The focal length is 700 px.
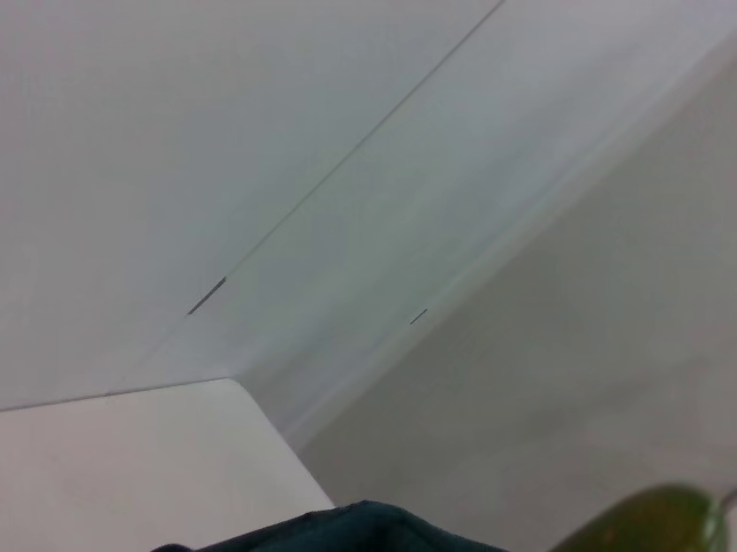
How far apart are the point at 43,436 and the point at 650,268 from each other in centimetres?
135.6

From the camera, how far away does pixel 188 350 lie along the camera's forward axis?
0.654 metres

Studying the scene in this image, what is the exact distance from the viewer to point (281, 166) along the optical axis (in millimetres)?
488

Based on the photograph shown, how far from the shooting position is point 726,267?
4.967 feet

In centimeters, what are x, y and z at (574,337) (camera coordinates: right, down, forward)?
(48.1, 13.1, 158.8)

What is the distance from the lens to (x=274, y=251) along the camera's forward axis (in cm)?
59.8

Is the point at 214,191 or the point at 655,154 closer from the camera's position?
the point at 214,191

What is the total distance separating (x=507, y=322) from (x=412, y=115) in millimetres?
1121

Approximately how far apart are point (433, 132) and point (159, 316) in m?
0.284

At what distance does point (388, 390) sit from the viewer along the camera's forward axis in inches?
66.48

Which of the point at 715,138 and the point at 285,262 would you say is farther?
the point at 715,138

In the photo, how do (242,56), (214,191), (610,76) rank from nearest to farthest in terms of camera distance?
(242,56) → (214,191) → (610,76)

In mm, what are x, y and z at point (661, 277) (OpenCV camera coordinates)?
(657, -4, 1546)

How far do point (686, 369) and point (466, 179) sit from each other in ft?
3.212

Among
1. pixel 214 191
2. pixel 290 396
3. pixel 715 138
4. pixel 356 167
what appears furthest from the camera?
pixel 715 138

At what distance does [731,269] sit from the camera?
151.1cm

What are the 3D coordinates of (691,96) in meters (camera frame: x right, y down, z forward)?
(0.700, -0.390, 1.500)

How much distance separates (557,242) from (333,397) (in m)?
0.622

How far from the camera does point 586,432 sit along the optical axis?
1579mm

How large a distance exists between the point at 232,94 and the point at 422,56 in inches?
6.66

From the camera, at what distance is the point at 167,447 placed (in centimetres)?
62.9

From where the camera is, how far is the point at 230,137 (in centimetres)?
41.8

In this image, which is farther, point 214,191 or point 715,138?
point 715,138
